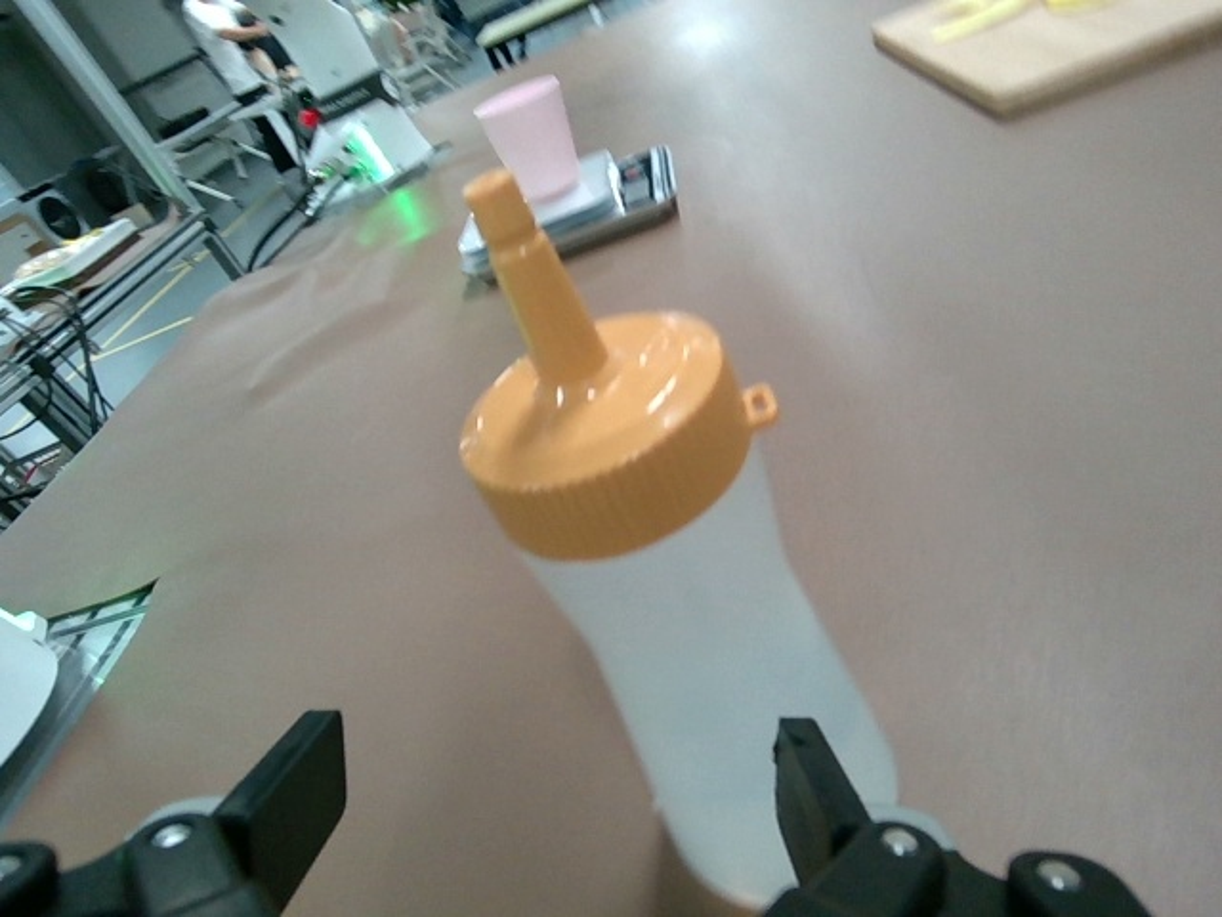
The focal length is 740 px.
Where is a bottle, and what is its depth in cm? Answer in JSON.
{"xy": [608, 449], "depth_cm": 11.7}
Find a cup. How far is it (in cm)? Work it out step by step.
Pixel: (524, 119)
Edge pixels: (511, 87), (563, 191)
Size in the image = sqrt((563 - 511)**2 + (191 - 87)**2) = 116 px
True size ~ 9.6 cm
Depth = focal length * true size / size in the image = 740 * 9.6 / 116 = 61.2 cm
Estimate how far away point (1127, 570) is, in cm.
23.8
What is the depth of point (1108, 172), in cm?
42.4
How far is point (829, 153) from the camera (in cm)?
59.9
